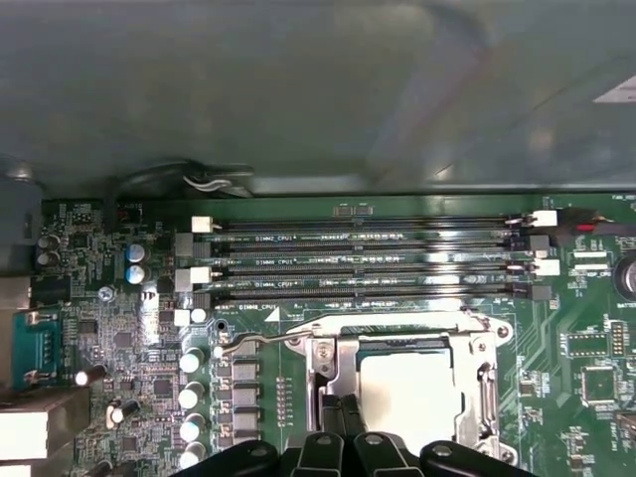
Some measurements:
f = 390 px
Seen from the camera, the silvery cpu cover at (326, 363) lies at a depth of 17 cm.
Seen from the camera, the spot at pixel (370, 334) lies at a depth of 17 cm.
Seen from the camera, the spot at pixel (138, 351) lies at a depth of 17 cm.
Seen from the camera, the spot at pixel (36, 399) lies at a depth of 15 cm.
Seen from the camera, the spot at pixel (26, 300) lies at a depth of 15 cm.
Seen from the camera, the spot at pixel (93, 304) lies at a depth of 17 cm.
